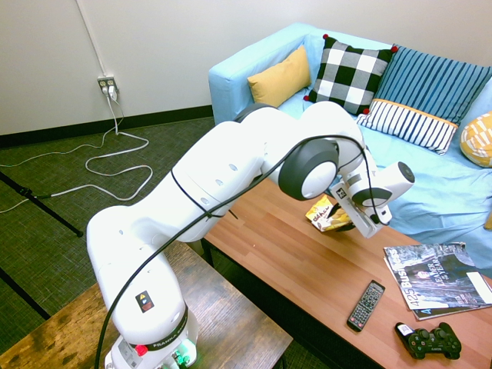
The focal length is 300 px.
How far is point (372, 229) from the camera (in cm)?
91.3
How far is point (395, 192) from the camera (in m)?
0.804
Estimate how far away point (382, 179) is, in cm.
77.4
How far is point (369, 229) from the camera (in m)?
0.926
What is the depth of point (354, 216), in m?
0.960
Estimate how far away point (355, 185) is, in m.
0.786
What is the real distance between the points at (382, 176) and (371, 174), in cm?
2.7
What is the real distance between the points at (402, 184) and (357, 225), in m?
0.227
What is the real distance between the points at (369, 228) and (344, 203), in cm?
10.8
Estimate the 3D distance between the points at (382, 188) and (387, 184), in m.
0.018
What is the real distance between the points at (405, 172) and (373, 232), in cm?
22.2
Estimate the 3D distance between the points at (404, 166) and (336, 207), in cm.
28.5
